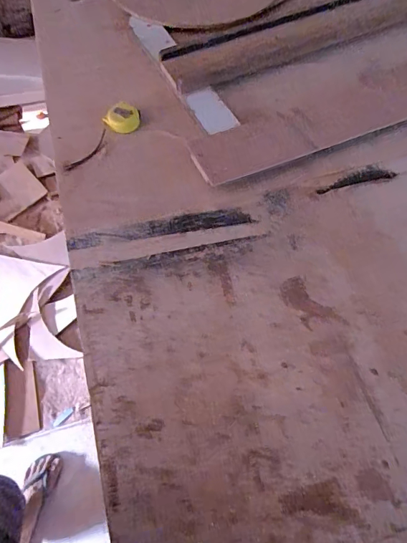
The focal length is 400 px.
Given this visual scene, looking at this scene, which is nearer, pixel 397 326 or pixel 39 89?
pixel 397 326

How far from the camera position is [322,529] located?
539mm

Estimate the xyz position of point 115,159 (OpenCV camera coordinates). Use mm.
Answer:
(-184, -236, 834)

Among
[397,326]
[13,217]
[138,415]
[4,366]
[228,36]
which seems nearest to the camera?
[138,415]

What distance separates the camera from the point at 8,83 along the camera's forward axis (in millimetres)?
1830

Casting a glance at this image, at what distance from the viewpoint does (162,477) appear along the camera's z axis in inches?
22.41

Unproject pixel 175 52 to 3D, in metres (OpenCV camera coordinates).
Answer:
(-0.066, -0.511, 0.919)

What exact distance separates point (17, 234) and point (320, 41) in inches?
52.28

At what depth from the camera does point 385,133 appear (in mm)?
830

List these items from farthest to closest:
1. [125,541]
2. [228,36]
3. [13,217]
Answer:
1. [13,217]
2. [228,36]
3. [125,541]

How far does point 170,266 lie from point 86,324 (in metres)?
0.17

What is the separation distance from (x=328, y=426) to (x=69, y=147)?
172.0cm

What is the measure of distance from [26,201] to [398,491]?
5.500 ft

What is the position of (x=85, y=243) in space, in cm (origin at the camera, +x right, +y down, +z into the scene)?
(-22.1, -5.4, 74.9)

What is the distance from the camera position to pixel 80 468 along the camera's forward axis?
4.274 feet

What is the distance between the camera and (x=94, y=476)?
1.30 meters

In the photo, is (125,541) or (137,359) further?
(137,359)

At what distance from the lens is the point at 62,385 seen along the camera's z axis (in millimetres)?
1421

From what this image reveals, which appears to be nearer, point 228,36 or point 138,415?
point 138,415

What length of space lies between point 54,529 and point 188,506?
35.58 inches

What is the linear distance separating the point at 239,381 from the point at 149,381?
0.14 metres

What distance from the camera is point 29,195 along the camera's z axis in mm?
1746

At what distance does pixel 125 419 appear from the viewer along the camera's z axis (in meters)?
0.60
